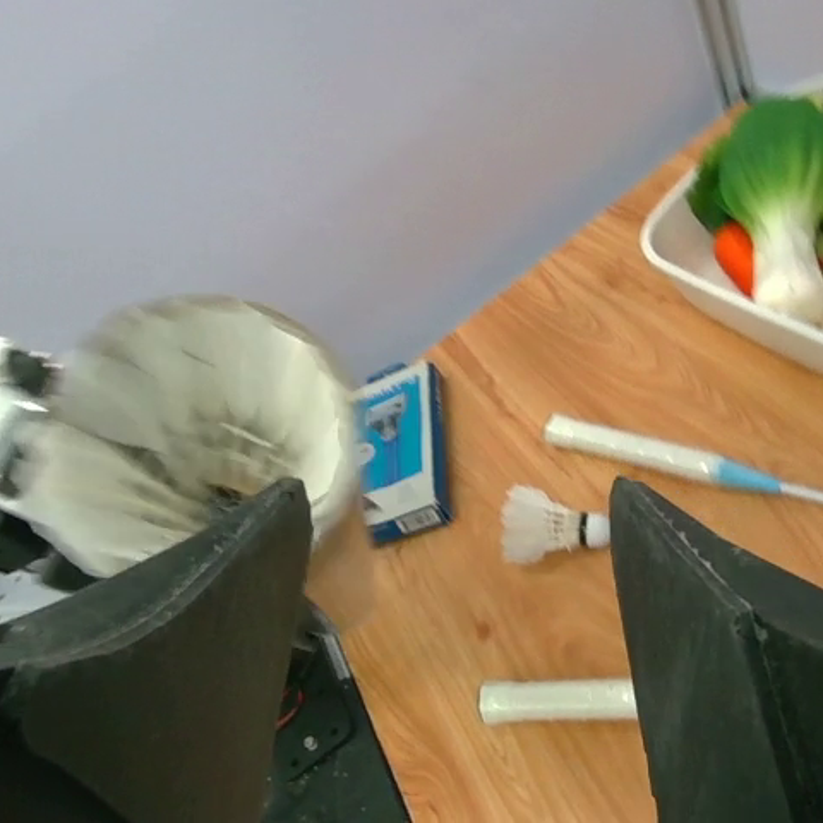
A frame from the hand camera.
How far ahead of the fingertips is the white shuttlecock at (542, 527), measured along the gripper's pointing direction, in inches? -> Close to 8.5 inches.
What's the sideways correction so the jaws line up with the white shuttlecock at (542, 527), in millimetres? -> About 68 millimetres to the right.
